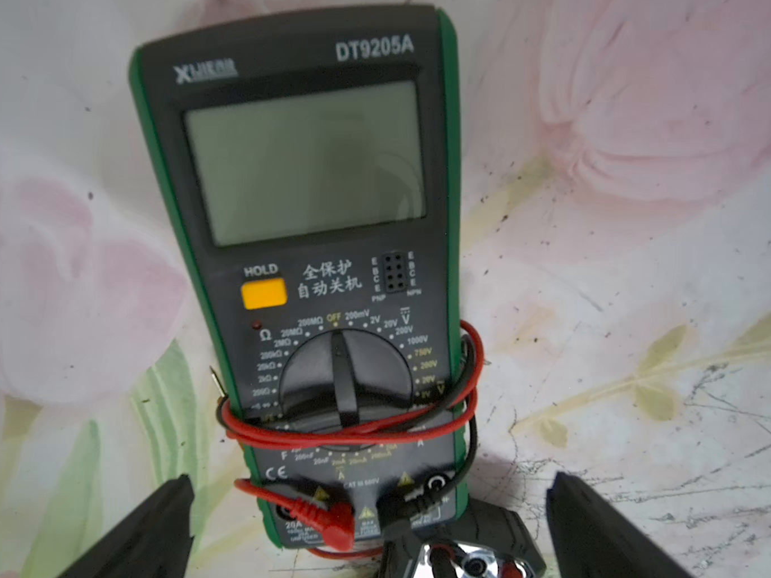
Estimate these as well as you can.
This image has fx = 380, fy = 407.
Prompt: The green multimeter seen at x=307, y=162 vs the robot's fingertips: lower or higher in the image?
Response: higher

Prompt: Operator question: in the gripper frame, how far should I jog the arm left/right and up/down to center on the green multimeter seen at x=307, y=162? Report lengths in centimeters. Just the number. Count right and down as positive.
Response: -1.8, -6.9

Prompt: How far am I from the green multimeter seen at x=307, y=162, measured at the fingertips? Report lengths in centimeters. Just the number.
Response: 8.6

